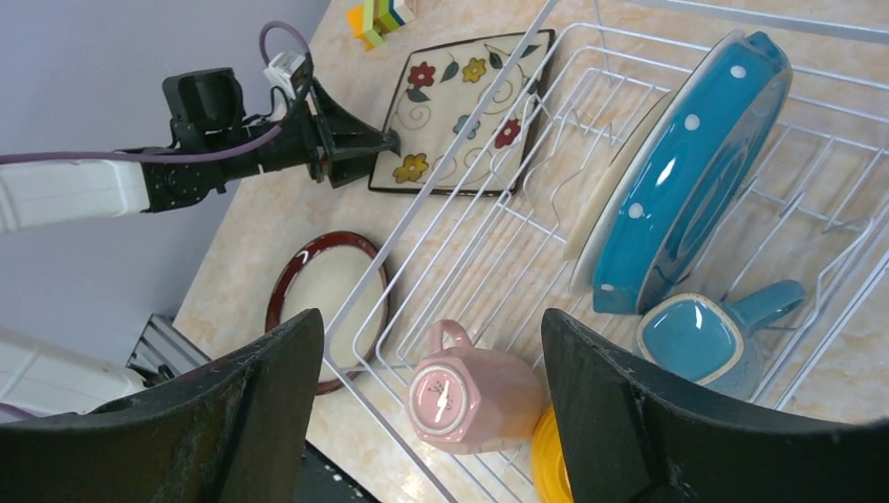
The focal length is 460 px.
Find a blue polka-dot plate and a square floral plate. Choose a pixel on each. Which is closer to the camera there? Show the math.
Blue polka-dot plate: pixel (693, 161), depth ≈ 22.0 cm
Square floral plate: pixel (449, 72), depth ≈ 58.7 cm
Depths: 22.0 < 58.7
Closer: blue polka-dot plate
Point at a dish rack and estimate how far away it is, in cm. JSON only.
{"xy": [473, 246], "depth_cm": 50.1}
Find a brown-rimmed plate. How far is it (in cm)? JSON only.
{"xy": [328, 264], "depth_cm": 58.5}
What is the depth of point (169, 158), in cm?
43.3
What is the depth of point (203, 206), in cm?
79.8
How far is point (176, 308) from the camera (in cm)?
80.9
